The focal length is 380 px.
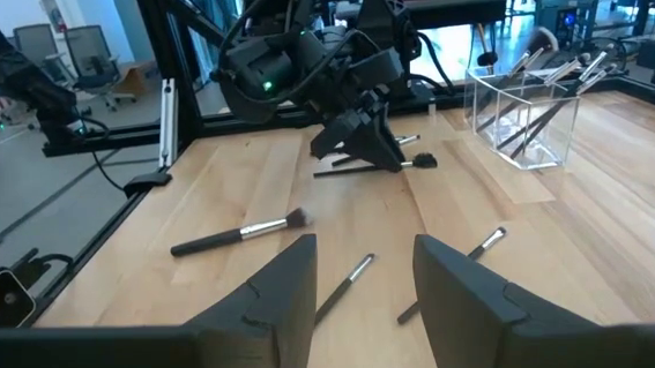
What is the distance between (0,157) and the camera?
3.430 m

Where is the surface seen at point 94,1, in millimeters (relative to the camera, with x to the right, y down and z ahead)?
(-2645, -2072, 4283)

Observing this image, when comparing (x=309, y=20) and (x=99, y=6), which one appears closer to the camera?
(x=309, y=20)

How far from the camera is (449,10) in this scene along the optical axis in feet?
2.982

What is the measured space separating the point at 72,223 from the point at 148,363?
260.1cm

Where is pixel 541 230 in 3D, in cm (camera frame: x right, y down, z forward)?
(18.7, 4.0, 32.4)

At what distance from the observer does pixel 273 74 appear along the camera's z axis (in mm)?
385

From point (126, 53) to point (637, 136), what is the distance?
525.3 cm

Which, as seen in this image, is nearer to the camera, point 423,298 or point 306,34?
point 423,298

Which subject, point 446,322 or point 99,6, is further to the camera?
point 99,6

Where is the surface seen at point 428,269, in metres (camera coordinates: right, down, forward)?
(0.025, 0.021, 0.092)

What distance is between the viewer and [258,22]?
398 mm

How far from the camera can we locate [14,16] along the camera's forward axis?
3810 millimetres

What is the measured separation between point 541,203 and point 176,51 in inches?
21.81

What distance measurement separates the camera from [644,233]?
11.96 inches

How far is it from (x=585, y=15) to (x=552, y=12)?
29.5cm

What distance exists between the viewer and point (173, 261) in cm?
35.6

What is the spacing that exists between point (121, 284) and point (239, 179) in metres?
0.199

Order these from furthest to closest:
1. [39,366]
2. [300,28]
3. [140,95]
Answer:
[140,95] > [300,28] > [39,366]

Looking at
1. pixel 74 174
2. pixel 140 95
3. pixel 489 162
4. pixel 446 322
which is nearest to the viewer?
pixel 446 322

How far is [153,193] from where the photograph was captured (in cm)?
49.1

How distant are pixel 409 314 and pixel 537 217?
6.65 inches

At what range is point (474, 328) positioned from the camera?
0.231 feet
